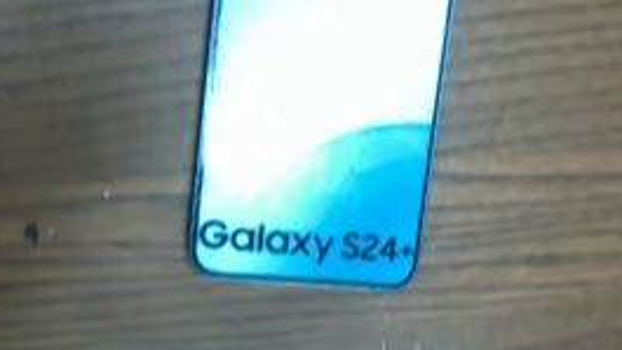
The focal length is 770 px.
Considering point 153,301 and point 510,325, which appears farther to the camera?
point 510,325

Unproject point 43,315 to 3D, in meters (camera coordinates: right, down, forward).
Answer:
(-0.080, 0.044, 0.246)

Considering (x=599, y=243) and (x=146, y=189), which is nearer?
(x=146, y=189)

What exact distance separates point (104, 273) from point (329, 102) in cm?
8.8

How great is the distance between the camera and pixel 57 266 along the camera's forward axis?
246mm

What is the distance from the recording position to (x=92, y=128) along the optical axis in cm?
24.4

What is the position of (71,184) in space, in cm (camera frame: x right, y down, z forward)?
(-7.0, 0.3, 24.4)

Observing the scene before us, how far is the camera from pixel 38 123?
9.51 inches

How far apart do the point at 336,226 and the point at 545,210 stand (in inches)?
3.18

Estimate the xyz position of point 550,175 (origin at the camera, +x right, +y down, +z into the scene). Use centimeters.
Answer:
(8.8, 0.0, 27.2)

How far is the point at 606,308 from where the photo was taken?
11.10 inches

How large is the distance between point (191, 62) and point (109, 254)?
0.212 feet

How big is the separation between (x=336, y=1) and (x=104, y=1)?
6.8 cm

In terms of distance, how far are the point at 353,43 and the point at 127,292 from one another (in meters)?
0.106

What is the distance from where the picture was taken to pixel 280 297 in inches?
10.17

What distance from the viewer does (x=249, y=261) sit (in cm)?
24.8

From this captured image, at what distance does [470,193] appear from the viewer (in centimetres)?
26.7

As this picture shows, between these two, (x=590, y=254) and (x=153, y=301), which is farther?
(x=590, y=254)

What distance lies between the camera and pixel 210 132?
24.3cm

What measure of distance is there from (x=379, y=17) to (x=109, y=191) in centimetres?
10.0

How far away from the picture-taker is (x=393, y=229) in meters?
0.255
